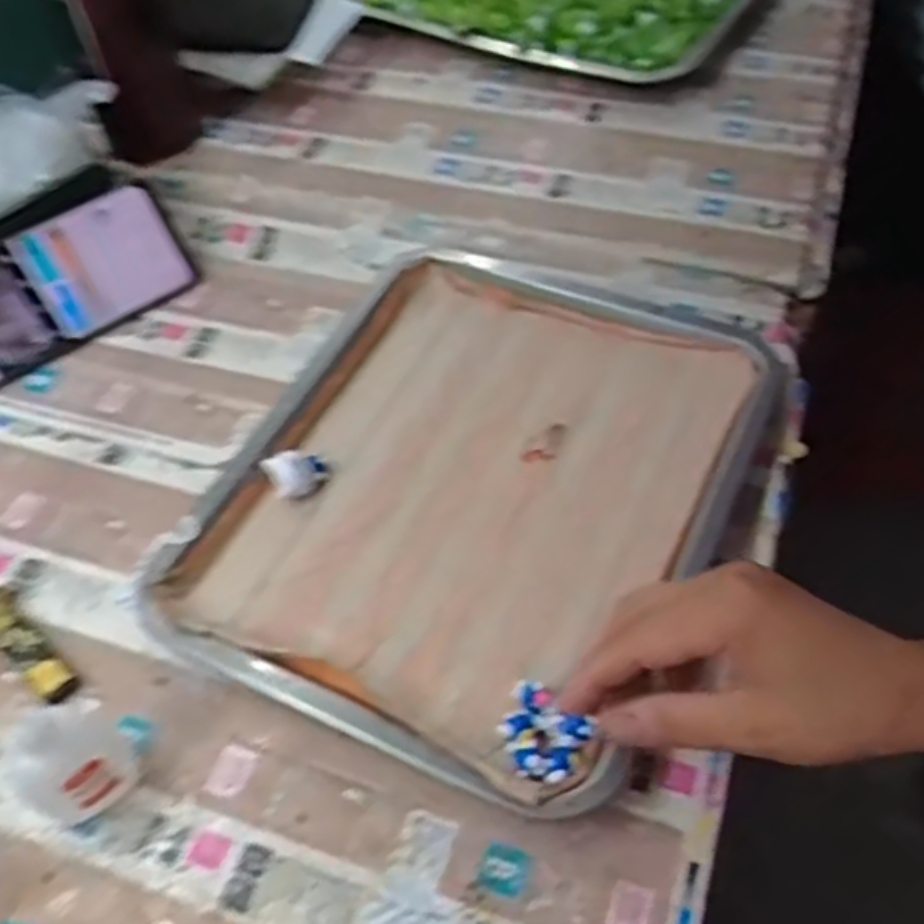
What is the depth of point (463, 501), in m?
0.50
